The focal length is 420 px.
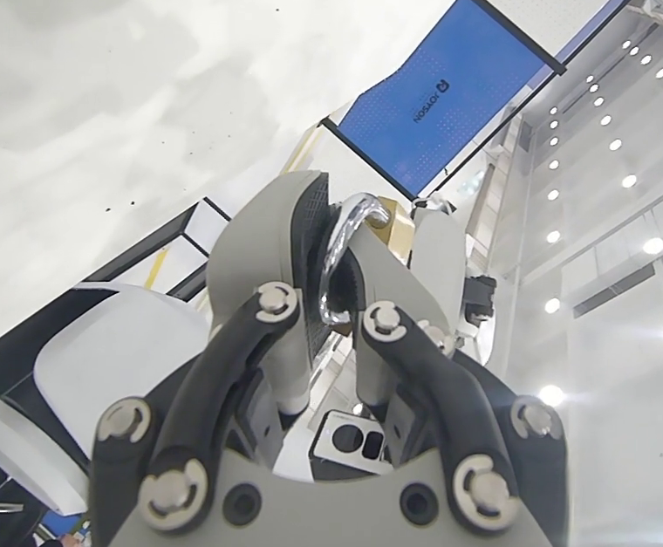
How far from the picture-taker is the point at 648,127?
23.670ft

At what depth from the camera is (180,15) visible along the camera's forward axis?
0.135m

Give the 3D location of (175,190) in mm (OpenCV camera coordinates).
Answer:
(-109, -58, 288)

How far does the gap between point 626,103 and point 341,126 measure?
733.5 centimetres

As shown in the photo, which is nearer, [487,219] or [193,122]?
[193,122]

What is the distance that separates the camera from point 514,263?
8.501 metres

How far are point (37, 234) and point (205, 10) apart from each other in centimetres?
12.3

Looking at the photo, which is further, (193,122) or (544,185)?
(544,185)

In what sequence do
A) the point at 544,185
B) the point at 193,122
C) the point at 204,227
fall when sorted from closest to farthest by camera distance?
the point at 193,122 → the point at 204,227 → the point at 544,185

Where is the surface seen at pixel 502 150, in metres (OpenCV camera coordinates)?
(3.686, -2.621, 8.612)

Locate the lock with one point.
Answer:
[358,227]

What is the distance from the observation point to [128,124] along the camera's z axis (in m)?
0.169

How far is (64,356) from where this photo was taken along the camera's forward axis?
440mm

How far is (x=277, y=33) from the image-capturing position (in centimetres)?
20.7

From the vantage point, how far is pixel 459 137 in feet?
10.866

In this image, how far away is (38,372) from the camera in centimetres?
43.1

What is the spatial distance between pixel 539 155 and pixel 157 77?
10.458m

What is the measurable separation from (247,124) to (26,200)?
165 mm
